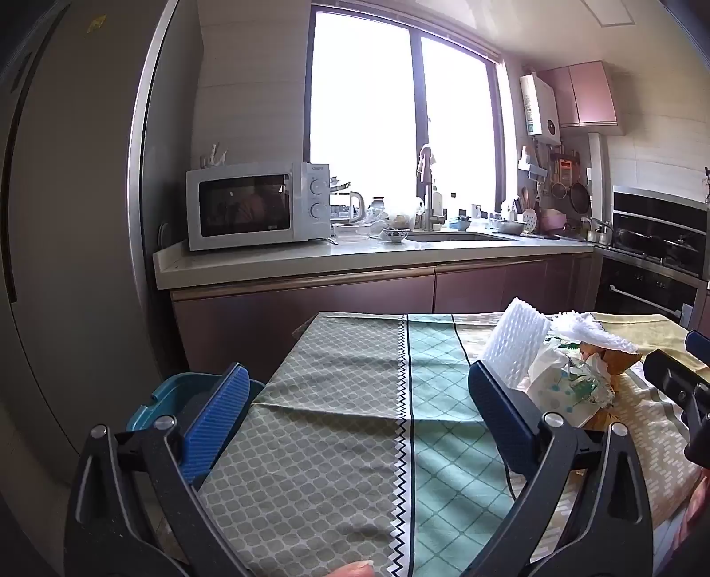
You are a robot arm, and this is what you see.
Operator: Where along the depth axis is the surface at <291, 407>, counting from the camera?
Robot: 25.8 centimeters
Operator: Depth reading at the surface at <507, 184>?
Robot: 168.1 centimeters
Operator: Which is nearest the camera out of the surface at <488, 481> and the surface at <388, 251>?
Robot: the surface at <488, 481>
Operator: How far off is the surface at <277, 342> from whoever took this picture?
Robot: 65.9 centimeters
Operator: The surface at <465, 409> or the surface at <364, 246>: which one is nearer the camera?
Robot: the surface at <465, 409>
